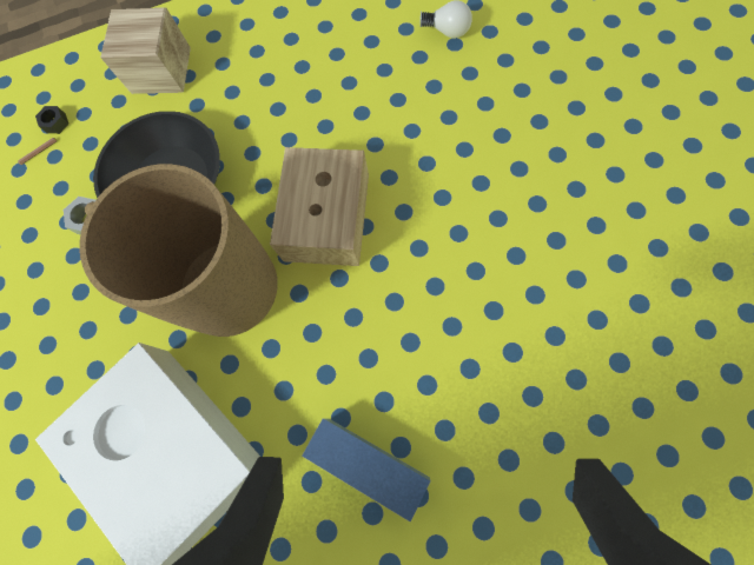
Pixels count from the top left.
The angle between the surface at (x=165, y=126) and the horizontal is 55°.
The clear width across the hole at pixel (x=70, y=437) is 0.01 metres.
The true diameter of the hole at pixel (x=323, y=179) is 0.01 metres.
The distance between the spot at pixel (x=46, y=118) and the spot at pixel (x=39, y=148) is 0.03 metres.
